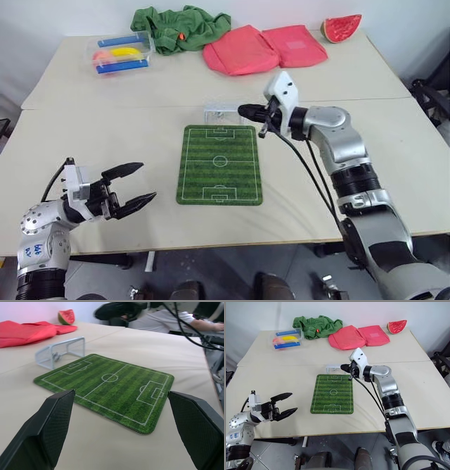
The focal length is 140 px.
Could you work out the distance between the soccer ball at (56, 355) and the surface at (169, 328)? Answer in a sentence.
Measured in 3D, the distance from the soccer ball at (56, 355) to the surface at (169, 328) is 93.2 cm.
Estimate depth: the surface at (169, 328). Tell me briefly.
The depth at the surface at (169, 328) is 100.5 cm.
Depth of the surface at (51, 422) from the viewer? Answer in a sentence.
The distance between the lens and the surface at (51, 422) is 6.5 cm.
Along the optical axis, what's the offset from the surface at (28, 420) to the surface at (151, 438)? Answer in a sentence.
The camera's distance to the surface at (151, 438) is greater than its distance to the surface at (28, 420) by 9.9 cm.
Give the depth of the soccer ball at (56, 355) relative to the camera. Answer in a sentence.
Looking through the camera, the soccer ball at (56, 355) is about 34.7 cm away.
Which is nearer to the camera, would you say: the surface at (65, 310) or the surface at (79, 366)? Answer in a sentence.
Of the surface at (65, 310) and the surface at (79, 366), the one in front from the camera's view is the surface at (79, 366).
